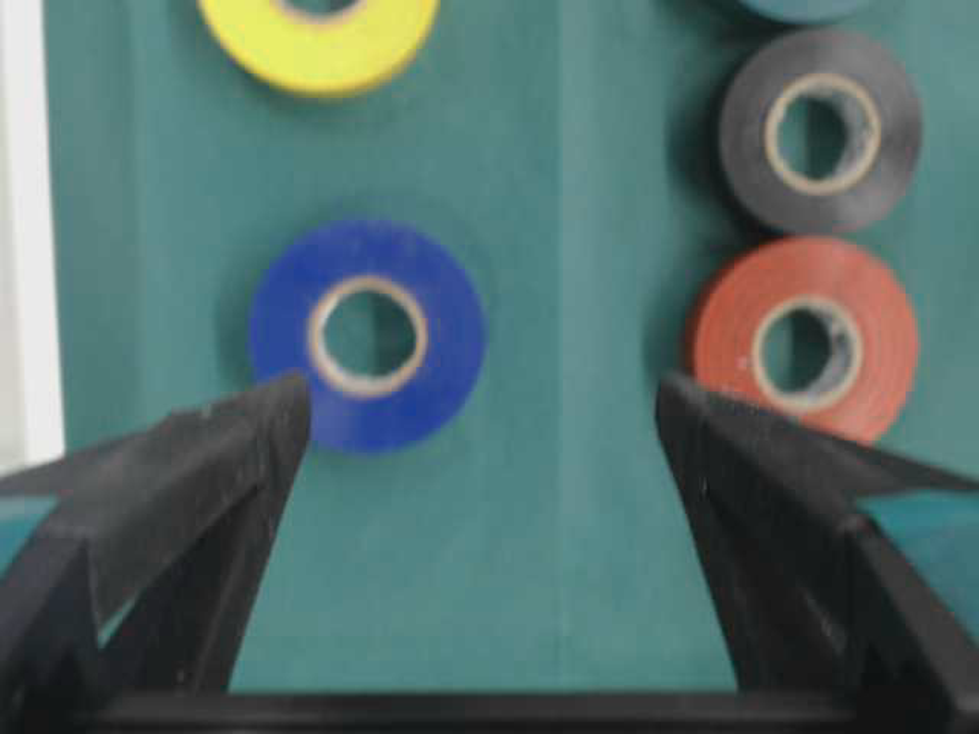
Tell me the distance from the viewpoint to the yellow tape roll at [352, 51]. 301 mm
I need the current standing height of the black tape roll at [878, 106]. 18 mm
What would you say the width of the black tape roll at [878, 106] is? 66 mm
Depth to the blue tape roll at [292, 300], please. 309 mm
